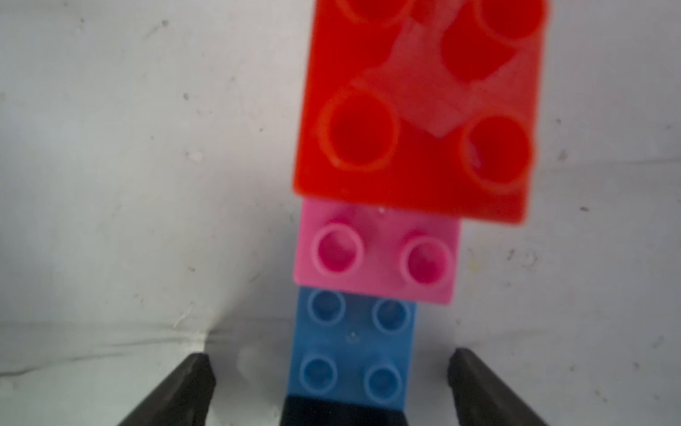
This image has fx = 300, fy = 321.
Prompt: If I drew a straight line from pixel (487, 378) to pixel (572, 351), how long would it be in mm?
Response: 49 millimeters

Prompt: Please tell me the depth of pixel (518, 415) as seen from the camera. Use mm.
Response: 70 millimeters

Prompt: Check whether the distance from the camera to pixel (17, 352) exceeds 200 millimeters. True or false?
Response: false

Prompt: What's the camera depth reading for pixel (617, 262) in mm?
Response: 109 millimeters

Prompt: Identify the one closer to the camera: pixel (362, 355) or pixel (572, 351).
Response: pixel (362, 355)

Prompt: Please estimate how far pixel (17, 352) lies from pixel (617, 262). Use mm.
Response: 208 millimeters

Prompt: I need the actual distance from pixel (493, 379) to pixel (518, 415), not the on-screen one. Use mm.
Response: 12 millimeters

